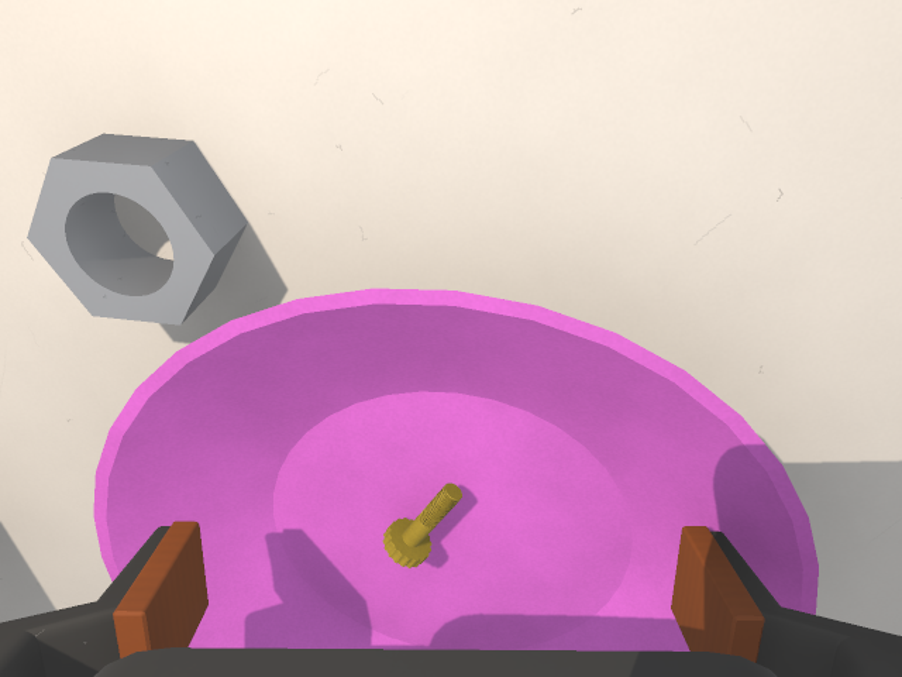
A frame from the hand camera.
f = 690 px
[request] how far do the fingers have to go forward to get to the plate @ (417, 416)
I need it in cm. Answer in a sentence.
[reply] For the fingertips to be even with the plate @ (417, 416), the arm must advance 1.8 cm.
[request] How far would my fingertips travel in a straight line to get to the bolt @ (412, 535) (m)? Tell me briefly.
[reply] Straight-line range from the fingertips to the bolt @ (412, 535): 0.019 m.
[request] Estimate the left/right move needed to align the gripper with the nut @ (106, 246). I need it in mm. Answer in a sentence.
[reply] The lateral move that lines the hand up with the nut @ (106, 246) is 68 mm left.
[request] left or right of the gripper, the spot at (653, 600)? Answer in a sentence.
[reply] With respect to the fingers, the spot at (653, 600) is located on the right.
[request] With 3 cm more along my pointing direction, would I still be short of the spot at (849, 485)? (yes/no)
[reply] No.
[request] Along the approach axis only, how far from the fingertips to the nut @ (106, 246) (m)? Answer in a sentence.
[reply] Looking down the gripper's axis, the fingertips are behind the nut @ (106, 246) by 0.014 m.
